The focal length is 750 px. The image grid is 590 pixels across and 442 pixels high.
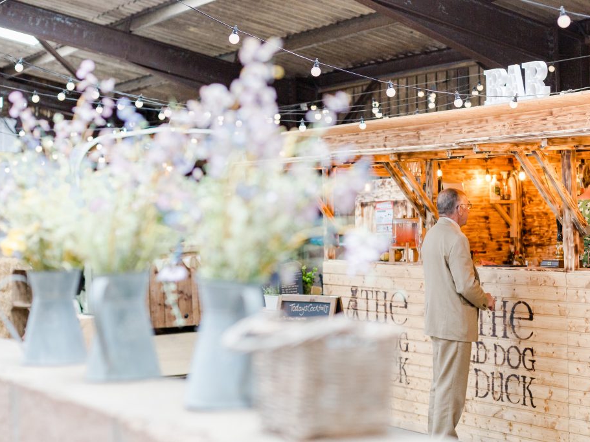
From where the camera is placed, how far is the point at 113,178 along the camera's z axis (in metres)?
2.13

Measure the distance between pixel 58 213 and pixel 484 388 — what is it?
4.38 metres

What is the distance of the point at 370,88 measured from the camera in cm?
1295

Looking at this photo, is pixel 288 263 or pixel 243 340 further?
pixel 288 263

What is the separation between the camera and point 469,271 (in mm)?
4822

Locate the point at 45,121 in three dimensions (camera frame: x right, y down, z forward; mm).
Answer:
(-790, -313, 2385)

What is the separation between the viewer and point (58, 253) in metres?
2.26

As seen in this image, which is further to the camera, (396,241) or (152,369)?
(396,241)

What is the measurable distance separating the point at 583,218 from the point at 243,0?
6260mm

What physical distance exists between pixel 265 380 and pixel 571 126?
4.39 meters

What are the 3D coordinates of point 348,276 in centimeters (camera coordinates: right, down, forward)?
(48, 50, 680)

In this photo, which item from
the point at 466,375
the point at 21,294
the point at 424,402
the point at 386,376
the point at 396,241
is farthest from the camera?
the point at 396,241

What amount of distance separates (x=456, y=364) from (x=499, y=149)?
1629 mm

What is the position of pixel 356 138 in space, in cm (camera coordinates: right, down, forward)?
(55, -75, 676)

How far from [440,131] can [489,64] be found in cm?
306

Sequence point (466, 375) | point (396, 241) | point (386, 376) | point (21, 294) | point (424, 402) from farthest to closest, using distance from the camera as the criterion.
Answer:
point (396, 241) > point (21, 294) > point (424, 402) > point (466, 375) > point (386, 376)

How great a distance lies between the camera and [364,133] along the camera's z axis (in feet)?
22.0

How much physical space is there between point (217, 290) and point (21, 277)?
1.21 meters

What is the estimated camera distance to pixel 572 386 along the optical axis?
5195mm

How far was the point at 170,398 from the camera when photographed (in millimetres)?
1820

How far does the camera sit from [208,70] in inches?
485

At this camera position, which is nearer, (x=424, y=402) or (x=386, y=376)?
(x=386, y=376)

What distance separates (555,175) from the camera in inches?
205
